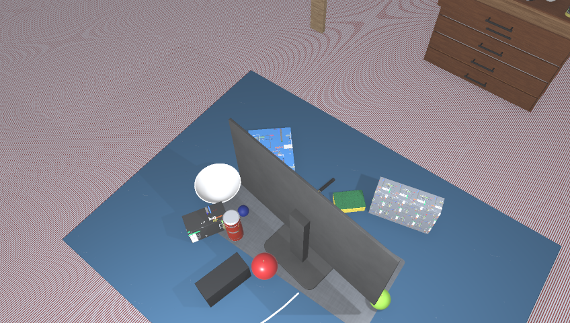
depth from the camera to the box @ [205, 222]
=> 1.40 m.
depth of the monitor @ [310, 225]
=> 1.20 m.
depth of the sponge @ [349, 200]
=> 1.49 m.
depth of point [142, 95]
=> 2.77 m.
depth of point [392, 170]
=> 1.59 m.
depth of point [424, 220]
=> 1.39 m.
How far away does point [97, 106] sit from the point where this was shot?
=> 2.73 m.
